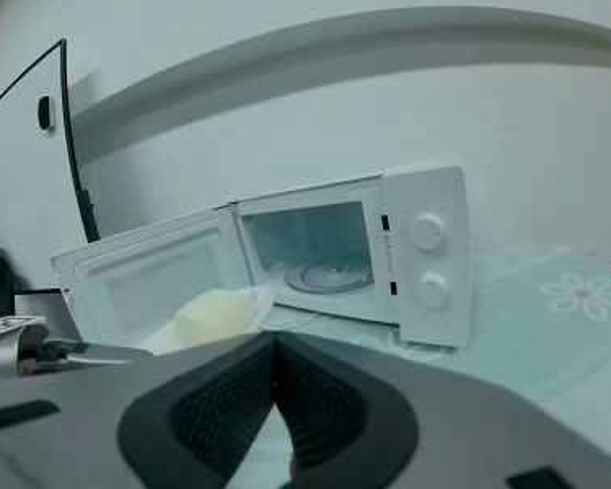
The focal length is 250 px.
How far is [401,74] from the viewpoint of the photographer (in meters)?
0.730

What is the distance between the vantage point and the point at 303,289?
1.659 feet

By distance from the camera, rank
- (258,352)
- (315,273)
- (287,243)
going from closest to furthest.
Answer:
(258,352) → (315,273) → (287,243)

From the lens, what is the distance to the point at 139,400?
0.178 ft

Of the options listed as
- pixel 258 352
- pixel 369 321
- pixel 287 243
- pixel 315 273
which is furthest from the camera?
pixel 287 243

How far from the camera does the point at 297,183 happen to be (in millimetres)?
850

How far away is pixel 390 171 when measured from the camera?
305 mm

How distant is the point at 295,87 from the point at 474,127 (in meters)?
0.682

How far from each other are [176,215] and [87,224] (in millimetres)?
346

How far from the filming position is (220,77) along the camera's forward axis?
0.744 m

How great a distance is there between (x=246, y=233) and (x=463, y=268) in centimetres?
42.0

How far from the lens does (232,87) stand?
755mm

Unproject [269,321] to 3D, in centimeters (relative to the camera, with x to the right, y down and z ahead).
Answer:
(-7.3, 16.4, 51.3)

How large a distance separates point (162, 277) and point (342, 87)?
807 millimetres

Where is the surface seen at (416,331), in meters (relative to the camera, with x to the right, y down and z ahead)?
(0.159, 0.127, 0.344)

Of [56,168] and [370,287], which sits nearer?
[370,287]

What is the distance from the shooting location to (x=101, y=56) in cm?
57.0

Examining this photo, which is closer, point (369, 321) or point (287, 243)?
point (369, 321)

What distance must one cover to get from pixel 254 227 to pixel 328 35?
0.690 m

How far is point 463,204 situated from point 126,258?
501 millimetres

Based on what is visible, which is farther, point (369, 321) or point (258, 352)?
point (369, 321)

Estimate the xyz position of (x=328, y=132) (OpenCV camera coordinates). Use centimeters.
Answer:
(8.6, -38.3, 79.7)

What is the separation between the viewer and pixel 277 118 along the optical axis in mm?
787
